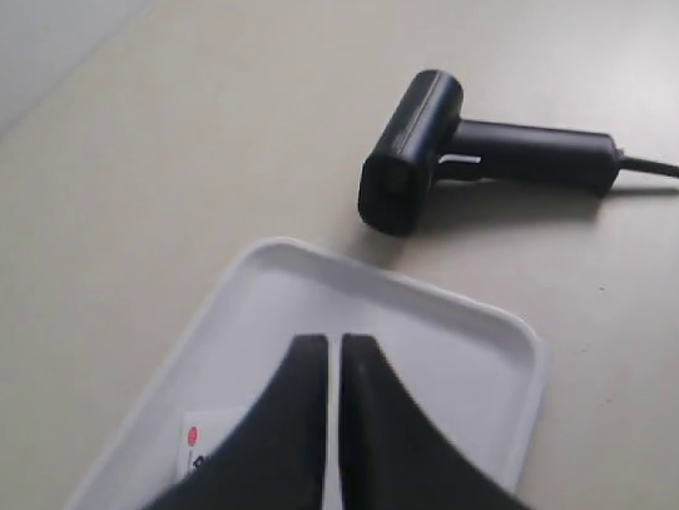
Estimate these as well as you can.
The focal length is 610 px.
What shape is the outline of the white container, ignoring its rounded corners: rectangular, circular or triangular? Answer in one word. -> Rectangular
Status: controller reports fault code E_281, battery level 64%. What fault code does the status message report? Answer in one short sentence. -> The reported fault code is E_281.
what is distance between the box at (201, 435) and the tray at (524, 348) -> 18.0 cm
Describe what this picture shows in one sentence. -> A black handheld device with a cable lies on a pale surface beside a white tray holding a white item with a red mark, with dark gripper fingers in the foreground.
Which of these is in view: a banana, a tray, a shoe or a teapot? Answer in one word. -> Tray
